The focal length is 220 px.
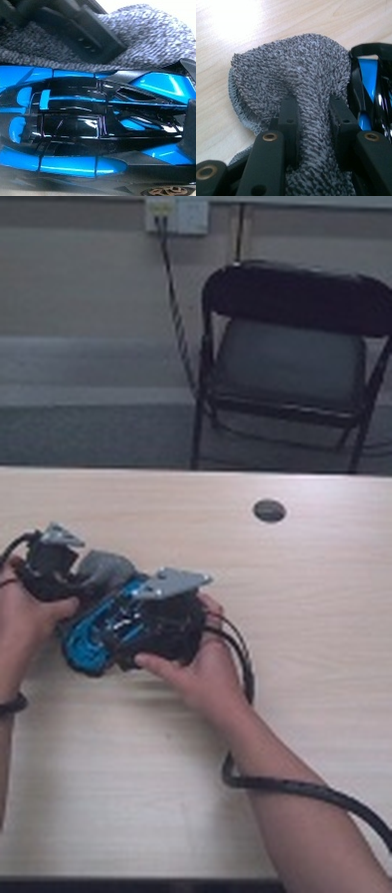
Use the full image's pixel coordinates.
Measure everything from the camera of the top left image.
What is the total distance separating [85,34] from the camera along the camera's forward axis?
119mm

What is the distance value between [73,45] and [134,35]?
38 millimetres

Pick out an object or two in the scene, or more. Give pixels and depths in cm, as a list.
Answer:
- car (75,127): 9.4 cm

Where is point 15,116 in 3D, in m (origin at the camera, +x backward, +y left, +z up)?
(-0.101, 0.040, -0.009)

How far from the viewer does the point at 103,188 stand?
0.328 ft

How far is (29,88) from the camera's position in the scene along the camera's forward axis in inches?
4.47

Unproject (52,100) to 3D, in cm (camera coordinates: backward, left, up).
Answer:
(-9.8, 2.1, -0.1)

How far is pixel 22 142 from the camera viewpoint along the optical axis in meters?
0.094

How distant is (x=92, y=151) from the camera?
0.308ft

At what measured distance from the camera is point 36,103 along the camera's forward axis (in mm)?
100

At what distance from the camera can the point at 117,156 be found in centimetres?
9.3

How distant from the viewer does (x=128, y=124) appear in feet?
0.327

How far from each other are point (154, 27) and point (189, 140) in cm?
7.5

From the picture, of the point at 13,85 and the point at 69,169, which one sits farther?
the point at 13,85

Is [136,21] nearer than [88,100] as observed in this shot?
No

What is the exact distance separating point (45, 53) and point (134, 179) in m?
0.084

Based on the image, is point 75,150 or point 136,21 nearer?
point 75,150

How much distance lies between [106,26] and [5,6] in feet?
0.194
